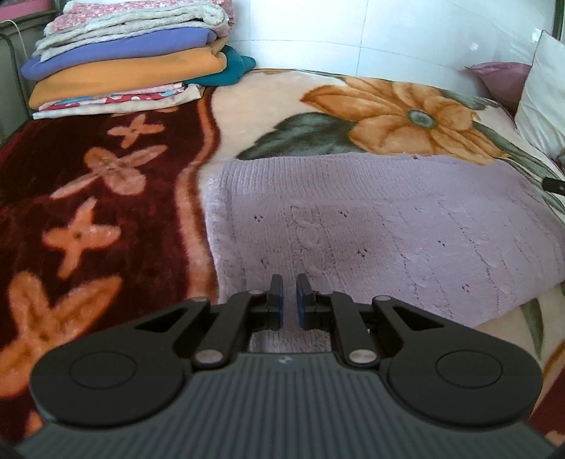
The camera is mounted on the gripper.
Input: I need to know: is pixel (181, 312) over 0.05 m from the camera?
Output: Yes
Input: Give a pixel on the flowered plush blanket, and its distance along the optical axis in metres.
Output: (265, 105), 0.46 m
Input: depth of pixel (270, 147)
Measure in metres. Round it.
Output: About 0.37 m from the camera.
